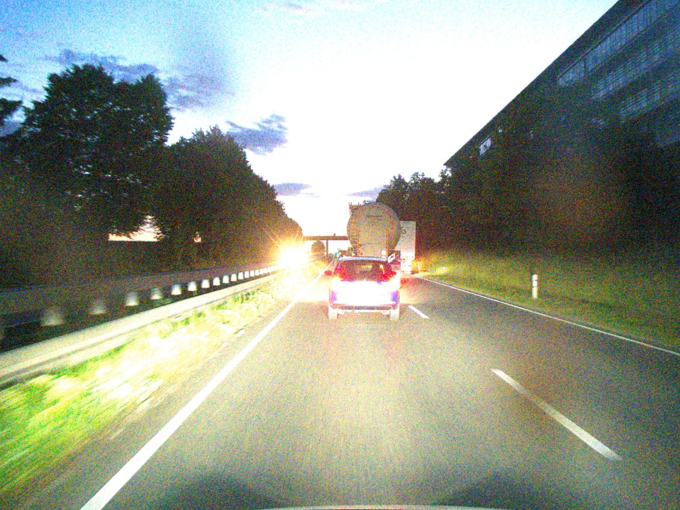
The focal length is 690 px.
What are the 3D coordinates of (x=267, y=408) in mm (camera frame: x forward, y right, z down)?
(6809, -711, 1447)

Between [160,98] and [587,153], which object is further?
[160,98]

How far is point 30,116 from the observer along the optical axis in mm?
44962

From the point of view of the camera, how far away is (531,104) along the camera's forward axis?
164ft

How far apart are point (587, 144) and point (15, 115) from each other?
124ft

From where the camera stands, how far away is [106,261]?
4862cm

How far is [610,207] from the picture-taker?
41530 mm

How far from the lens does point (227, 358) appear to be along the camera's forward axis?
391 inches

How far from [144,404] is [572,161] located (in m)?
44.2

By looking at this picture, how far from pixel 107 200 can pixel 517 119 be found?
29755 mm

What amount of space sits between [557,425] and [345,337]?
6748mm

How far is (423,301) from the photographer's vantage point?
22.7m

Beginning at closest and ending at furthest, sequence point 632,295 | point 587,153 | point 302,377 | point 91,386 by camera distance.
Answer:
point 91,386 < point 302,377 < point 632,295 < point 587,153

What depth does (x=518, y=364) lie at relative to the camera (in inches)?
386

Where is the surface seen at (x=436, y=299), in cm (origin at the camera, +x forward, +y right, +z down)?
(2424, 341, 151)

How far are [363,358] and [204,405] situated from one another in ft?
11.6

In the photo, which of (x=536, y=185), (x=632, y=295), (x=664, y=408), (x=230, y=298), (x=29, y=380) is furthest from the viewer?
(x=536, y=185)

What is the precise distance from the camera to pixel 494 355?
10.6 m

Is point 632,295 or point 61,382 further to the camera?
point 632,295

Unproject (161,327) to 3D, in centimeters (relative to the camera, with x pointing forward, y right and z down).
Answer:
(914, -236, 92)

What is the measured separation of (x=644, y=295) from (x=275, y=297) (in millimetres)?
10570

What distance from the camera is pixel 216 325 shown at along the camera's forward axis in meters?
11.9

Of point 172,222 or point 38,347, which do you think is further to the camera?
point 172,222
